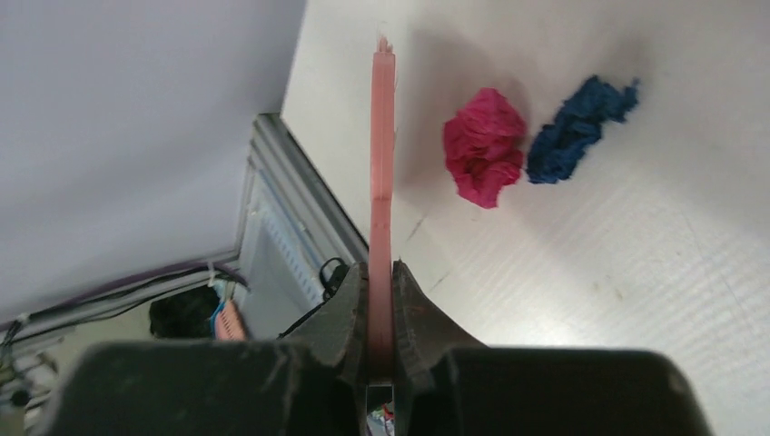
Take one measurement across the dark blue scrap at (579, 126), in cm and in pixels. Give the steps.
Actual size ≈ 5.2 cm
Opposite edges: (530, 177), (615, 90)
Size in the image = sqrt((615 - 530)^2 + (177 - 90)^2) = 122 px
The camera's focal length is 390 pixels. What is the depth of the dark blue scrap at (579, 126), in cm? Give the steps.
Depth = focal length * actual size / size in the image = 390 * 5.2 / 122 = 16.6 cm
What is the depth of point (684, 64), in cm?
15.1
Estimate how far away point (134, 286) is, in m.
0.558
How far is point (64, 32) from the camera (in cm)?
28.0
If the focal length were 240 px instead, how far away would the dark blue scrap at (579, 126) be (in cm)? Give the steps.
Depth = focal length * actual size / size in the image = 240 * 5.2 / 122 = 10.2 cm
